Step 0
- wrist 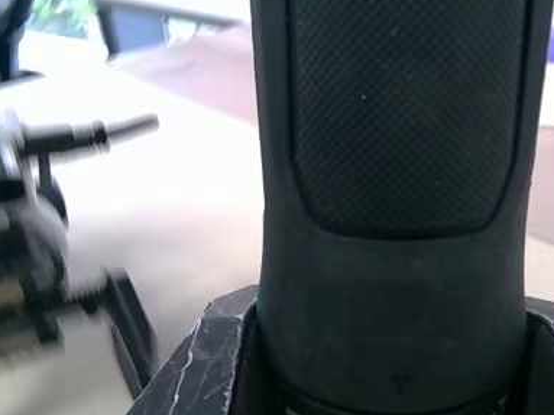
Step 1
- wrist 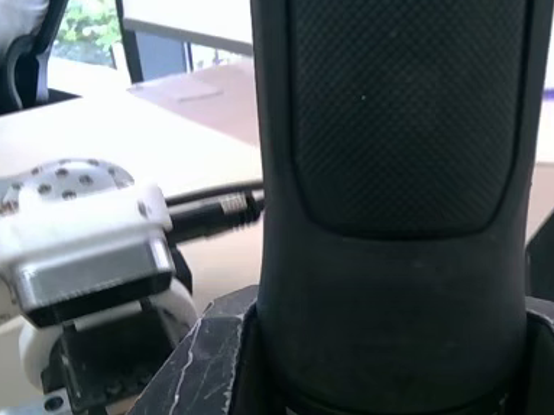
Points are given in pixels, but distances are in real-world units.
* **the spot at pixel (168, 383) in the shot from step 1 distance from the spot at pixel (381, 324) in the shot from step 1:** 2.6 centimeters.
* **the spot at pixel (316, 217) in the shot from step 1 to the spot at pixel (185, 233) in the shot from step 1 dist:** 12.6 centimeters.
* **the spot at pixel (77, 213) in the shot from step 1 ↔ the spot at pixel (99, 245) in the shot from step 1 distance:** 1.2 centimeters.
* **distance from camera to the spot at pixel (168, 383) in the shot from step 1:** 6.8 centimeters.
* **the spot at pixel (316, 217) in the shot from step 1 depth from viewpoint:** 6.5 centimeters.
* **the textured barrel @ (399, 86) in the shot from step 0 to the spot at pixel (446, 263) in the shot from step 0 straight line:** 2.1 centimeters.
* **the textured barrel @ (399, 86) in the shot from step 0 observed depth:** 5.9 centimeters.
